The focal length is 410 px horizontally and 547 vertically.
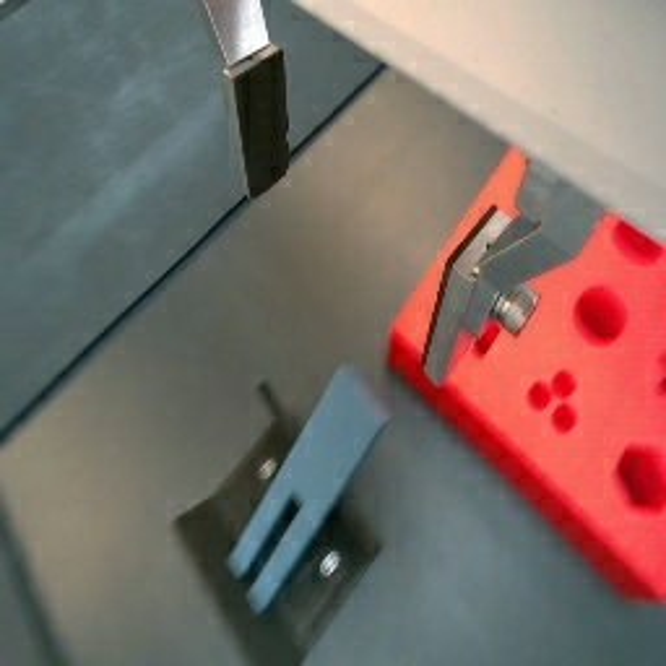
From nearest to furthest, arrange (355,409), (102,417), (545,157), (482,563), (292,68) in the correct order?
1. (545,157)
2. (355,409)
3. (482,563)
4. (102,417)
5. (292,68)

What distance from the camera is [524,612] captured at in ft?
1.00

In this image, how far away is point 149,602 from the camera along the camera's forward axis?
1.064 ft

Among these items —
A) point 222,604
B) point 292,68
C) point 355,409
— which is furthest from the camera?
point 292,68

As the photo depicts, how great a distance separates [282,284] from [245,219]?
74mm

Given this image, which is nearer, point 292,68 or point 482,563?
point 482,563

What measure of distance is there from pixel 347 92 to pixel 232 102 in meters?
0.37

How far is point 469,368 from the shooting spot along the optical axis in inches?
12.39

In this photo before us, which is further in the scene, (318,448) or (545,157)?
(318,448)

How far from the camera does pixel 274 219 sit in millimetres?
430

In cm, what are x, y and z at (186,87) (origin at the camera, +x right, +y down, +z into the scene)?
(-13.8, -18.2, 39.8)

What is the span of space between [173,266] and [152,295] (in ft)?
0.10

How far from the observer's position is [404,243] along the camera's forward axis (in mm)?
411

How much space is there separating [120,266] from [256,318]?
0.14 metres

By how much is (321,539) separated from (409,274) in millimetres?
203

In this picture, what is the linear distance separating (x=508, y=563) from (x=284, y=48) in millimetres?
427

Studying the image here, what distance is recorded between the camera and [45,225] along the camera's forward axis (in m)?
0.36

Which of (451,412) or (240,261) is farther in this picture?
(240,261)

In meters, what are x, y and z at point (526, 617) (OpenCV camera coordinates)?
(0.152, 0.161, 0.303)

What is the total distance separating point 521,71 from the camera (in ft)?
0.23

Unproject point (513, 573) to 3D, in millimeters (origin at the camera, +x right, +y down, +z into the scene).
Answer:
(146, 141, 313)

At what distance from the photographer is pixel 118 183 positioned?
384 mm

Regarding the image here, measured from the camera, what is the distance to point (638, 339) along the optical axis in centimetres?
31.3
